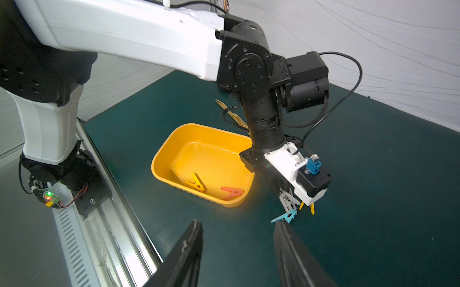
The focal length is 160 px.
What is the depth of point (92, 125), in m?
0.582
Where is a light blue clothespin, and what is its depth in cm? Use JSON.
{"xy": [291, 215], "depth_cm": 35.0}
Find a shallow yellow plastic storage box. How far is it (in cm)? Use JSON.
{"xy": [202, 150], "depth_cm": 48.2}
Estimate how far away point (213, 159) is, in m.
0.458
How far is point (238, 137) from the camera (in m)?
0.432
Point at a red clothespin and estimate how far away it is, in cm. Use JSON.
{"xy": [235, 191], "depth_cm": 39.4}
